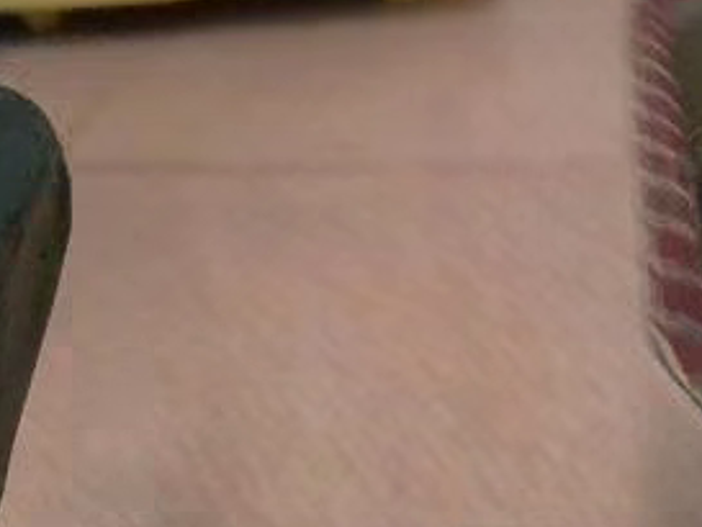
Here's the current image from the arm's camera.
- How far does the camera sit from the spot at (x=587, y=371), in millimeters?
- It's roughly 213 mm from the lens.
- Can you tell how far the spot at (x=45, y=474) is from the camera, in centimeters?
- I'd estimate 20.8 cm.
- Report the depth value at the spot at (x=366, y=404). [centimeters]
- It's roughly 21.2 cm from the lens.
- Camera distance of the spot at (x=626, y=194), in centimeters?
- Around 26.4 cm.
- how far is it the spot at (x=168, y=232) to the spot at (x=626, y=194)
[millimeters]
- Approximately 119 mm.
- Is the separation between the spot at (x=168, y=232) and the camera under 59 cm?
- yes
